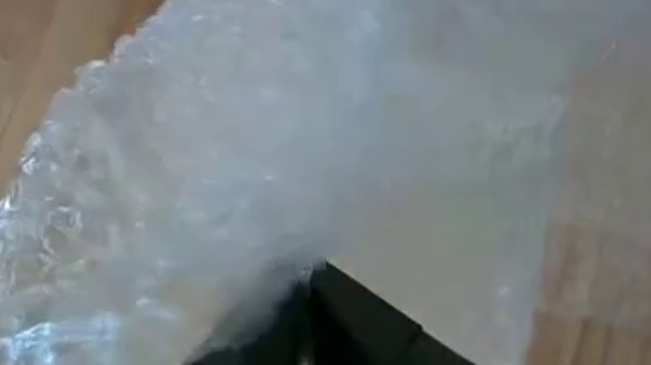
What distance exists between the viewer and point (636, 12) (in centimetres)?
26.9

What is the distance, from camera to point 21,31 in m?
0.20

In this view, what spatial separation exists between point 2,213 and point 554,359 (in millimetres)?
228

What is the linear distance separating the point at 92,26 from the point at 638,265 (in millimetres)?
250

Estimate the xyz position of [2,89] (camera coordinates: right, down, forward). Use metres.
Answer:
(-0.124, -0.036, 0.196)

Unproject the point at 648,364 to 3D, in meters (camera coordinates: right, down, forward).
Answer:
(0.134, 0.076, 0.249)

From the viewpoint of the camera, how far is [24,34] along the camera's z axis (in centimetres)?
20.1

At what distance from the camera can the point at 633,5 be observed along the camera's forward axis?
0.880 ft

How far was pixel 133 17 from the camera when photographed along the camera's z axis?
212 mm

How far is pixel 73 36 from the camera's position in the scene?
0.20 metres

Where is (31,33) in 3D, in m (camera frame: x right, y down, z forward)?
(-0.115, -0.059, 0.201)

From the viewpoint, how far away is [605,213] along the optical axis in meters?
0.26

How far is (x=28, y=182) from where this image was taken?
0.636ft

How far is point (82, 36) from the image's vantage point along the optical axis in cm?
20.6
